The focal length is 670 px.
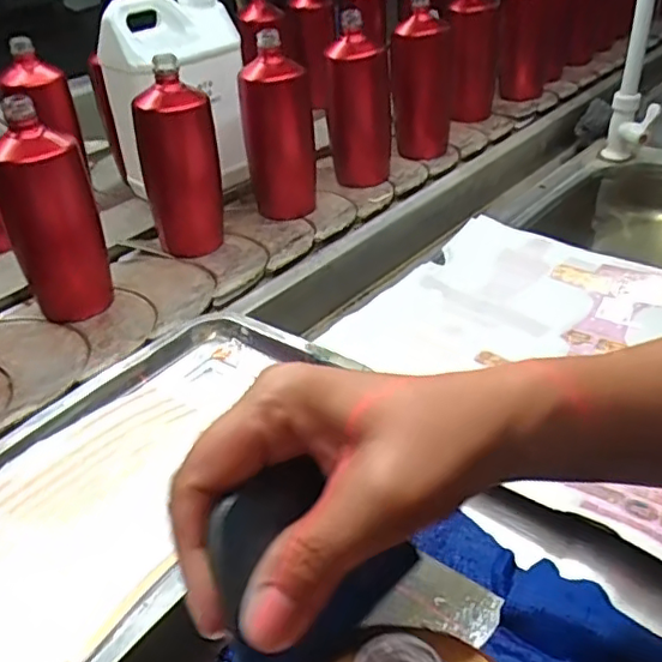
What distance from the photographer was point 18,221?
625 millimetres

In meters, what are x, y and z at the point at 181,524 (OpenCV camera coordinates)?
(-0.045, 0.059, 0.204)

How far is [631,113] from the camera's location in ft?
3.079

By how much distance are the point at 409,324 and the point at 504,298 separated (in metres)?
0.107

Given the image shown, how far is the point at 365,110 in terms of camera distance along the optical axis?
86.6 centimetres

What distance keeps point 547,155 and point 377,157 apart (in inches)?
13.59

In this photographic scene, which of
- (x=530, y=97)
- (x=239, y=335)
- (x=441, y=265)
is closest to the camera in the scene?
(x=239, y=335)

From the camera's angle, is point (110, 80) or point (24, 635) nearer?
point (24, 635)

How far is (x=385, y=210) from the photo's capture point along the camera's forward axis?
81.8cm

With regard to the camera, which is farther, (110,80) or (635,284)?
(110,80)

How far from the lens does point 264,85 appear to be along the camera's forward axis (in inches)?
30.11

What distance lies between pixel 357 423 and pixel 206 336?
0.384m

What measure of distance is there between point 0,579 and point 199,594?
0.245 metres

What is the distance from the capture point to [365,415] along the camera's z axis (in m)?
0.210

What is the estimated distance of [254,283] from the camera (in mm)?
683

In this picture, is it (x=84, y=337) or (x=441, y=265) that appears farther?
(x=441, y=265)

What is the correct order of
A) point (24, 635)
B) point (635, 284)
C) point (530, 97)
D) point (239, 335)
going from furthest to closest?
1. point (530, 97)
2. point (635, 284)
3. point (239, 335)
4. point (24, 635)

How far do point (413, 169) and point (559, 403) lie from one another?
718 mm

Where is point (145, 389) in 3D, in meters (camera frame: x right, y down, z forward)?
(-0.145, 0.046, 0.526)

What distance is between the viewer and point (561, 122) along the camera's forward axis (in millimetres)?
1020

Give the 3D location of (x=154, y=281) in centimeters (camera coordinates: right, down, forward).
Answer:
(-19.2, -5.4, 72.4)

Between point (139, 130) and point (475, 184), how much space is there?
461 millimetres

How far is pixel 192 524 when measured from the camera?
0.204m
